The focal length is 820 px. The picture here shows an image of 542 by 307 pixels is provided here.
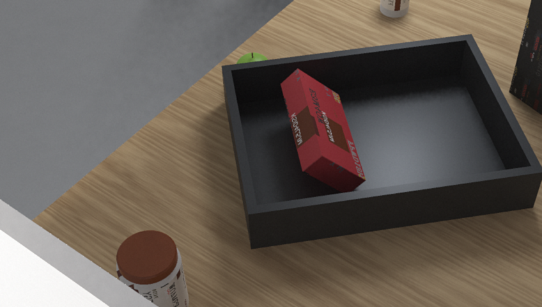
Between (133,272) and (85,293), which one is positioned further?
(133,272)

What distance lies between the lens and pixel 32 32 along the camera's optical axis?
8.160 ft

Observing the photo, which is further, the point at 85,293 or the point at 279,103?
the point at 279,103

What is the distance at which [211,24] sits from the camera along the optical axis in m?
2.485

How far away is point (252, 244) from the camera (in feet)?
3.618

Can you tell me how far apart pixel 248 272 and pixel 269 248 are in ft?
0.154

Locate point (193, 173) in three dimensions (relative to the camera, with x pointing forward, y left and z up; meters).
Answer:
(1.210, 0.115, -0.029)

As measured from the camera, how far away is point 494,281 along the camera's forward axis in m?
1.062

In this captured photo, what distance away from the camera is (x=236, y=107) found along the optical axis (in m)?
1.195

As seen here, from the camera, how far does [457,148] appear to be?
4.013 ft

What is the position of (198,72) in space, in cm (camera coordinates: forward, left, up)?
(233.4, 20.8, 23.1)

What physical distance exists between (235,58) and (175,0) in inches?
49.45

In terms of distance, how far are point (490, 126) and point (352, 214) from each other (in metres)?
0.289

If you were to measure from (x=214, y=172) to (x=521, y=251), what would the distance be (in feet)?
1.467

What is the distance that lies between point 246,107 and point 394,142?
24.3cm

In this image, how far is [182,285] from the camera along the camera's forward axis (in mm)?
1001

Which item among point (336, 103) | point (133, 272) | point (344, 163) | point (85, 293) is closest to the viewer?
point (85, 293)

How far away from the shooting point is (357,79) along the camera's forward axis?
51.49 inches

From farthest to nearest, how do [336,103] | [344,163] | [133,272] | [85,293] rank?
[336,103]
[344,163]
[133,272]
[85,293]

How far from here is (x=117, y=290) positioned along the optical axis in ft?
1.882

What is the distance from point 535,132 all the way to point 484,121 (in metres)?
0.078

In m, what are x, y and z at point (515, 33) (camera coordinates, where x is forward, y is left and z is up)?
(1.409, -0.423, 0.207)
